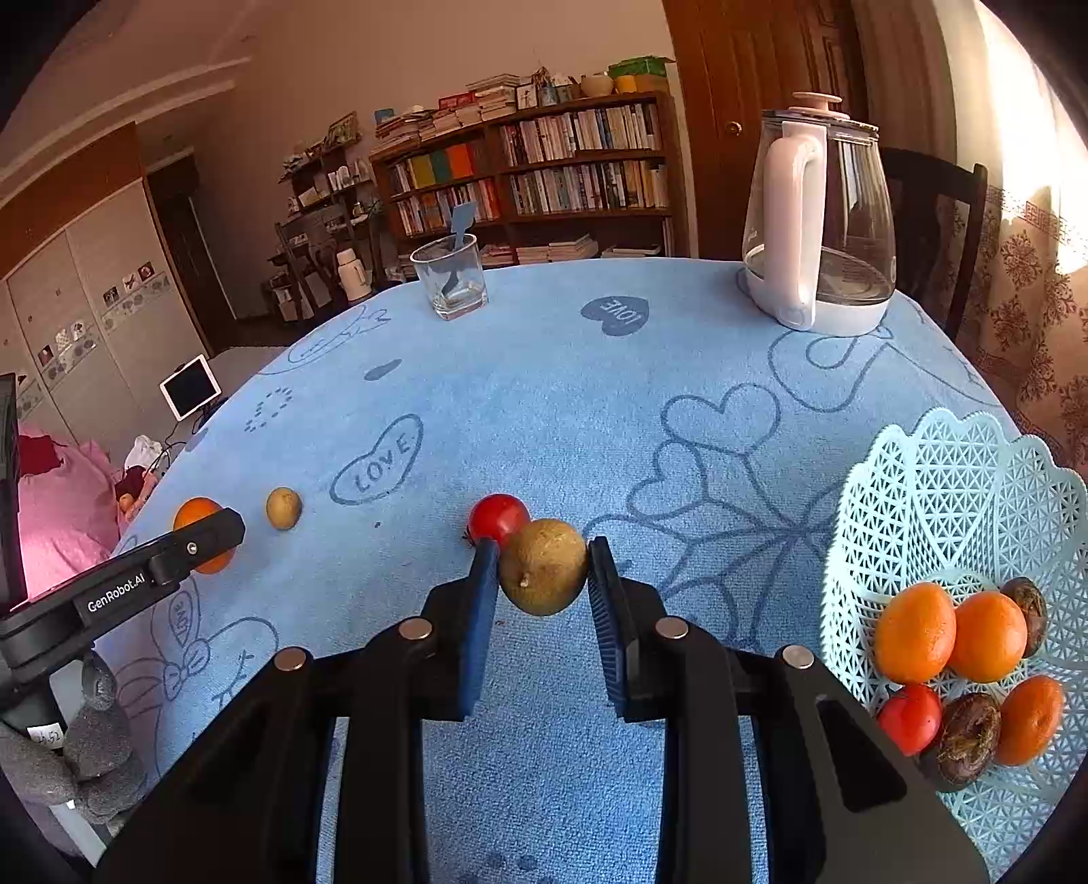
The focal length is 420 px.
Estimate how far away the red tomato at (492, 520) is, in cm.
19.7
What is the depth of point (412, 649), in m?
0.069
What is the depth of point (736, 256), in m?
1.634
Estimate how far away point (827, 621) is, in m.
0.090
